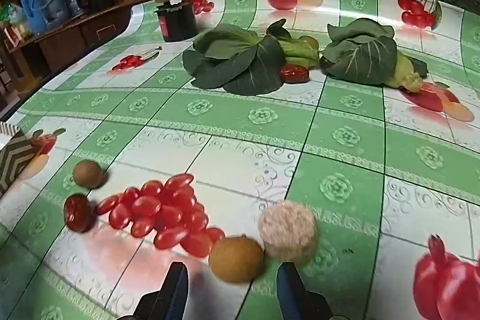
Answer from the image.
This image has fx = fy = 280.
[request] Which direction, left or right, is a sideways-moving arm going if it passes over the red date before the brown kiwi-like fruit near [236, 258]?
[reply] right
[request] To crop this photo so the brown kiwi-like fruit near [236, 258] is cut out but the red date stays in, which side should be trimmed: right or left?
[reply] right
